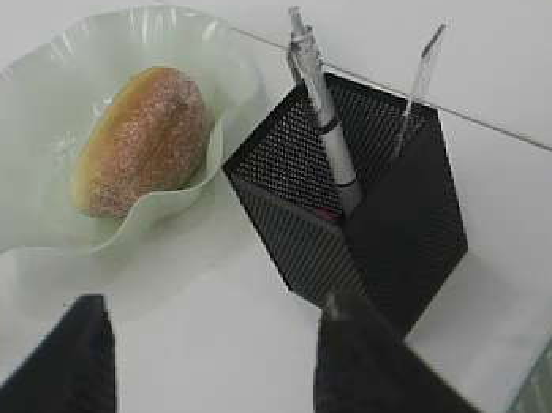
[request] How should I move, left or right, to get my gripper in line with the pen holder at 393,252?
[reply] Right.
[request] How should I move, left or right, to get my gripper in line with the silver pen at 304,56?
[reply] Right.
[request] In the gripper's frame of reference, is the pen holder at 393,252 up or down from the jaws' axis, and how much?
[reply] Down by 0.112 m.
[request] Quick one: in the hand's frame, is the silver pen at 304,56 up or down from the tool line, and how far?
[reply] Down by 0.036 m.
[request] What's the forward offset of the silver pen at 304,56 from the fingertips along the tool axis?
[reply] ~0.247 m.
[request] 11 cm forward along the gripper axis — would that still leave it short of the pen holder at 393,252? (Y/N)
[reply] Y.
